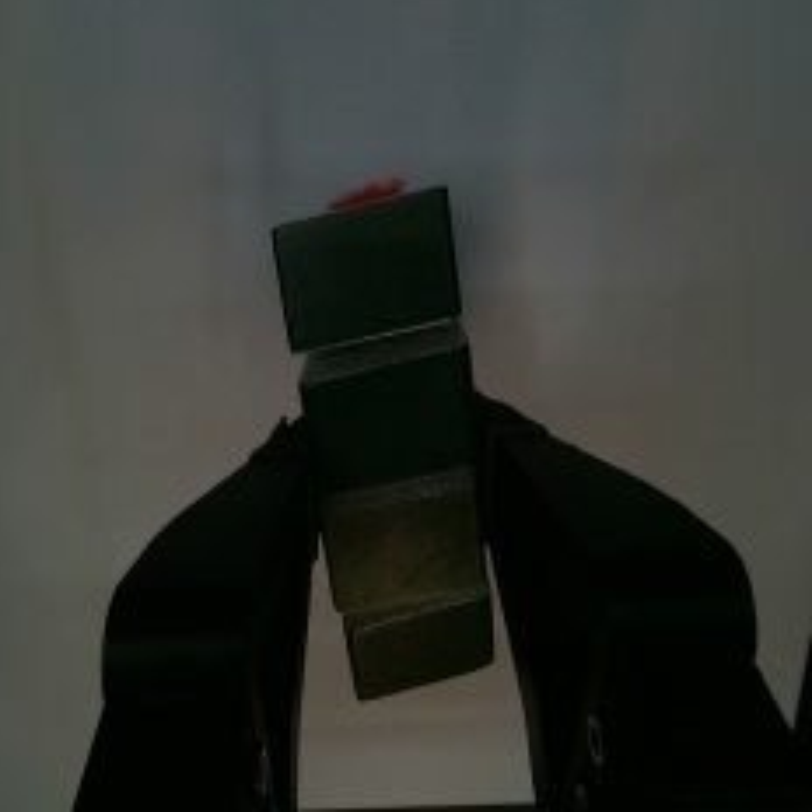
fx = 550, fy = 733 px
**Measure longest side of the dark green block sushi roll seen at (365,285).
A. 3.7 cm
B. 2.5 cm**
A

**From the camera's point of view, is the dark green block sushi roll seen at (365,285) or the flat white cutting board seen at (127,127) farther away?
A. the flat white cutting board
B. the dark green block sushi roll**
A

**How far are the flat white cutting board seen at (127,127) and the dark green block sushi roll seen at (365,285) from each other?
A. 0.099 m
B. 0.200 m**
A

